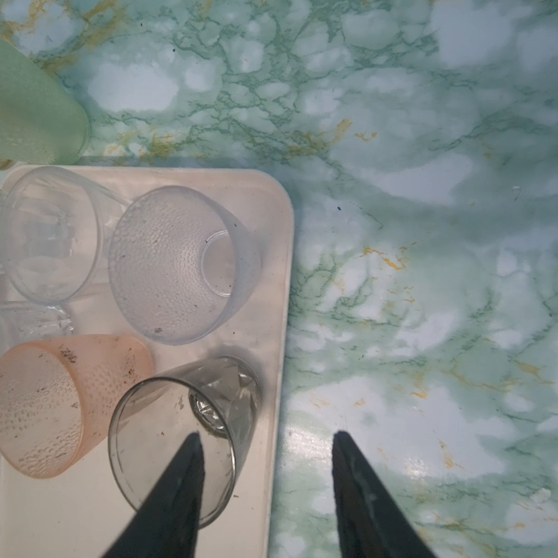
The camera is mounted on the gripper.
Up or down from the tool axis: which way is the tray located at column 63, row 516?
down
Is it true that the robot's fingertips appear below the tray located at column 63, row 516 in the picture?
no
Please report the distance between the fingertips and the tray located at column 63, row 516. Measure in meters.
approximately 0.298 meters
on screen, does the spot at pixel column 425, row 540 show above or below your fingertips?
below
